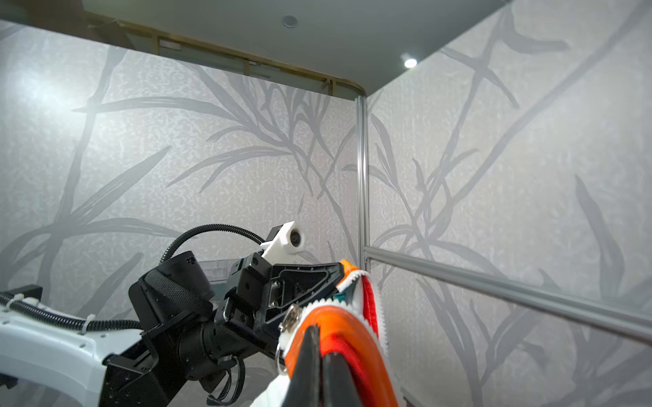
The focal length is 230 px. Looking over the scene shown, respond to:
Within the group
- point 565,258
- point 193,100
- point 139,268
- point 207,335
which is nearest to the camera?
point 207,335

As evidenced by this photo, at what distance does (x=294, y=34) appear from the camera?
81.35 inches

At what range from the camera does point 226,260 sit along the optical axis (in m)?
0.686

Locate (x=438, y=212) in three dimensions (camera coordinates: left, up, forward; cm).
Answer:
(-33.5, -1.9, 63.5)

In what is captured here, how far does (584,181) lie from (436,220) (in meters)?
0.288

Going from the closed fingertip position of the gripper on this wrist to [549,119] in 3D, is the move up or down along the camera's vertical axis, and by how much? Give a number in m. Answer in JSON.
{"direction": "up", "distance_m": 0.201}

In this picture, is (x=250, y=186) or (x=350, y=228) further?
(x=350, y=228)

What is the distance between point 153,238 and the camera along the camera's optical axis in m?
0.610

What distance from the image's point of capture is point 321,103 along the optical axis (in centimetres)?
83.7

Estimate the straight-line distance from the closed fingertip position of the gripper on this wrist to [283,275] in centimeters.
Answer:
14.2

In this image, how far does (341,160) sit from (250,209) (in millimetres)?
377

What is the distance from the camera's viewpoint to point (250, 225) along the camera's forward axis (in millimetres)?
720

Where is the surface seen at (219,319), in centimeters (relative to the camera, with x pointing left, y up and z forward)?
(7.9, -8.7, 18.7)

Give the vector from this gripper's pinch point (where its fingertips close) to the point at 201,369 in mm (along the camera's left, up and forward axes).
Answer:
(110, -96, 124)

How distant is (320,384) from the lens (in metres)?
0.070

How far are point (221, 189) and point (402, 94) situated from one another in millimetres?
628

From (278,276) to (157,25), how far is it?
8.501 feet

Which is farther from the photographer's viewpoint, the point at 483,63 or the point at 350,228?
the point at 350,228

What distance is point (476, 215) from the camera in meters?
0.548

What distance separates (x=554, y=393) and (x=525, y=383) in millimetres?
43

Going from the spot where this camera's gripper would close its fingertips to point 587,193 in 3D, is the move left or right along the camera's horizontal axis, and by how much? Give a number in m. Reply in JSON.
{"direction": "right", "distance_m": 0.461}

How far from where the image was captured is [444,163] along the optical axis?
0.617 meters

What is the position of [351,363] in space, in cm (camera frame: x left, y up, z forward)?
(-1.1, -4.9, 7.7)

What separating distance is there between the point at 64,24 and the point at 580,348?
242.0 centimetres

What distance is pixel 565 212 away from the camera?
0.414 metres

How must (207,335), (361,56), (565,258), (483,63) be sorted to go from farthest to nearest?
(361,56) → (483,63) → (565,258) → (207,335)

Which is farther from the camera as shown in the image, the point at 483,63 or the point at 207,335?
the point at 483,63
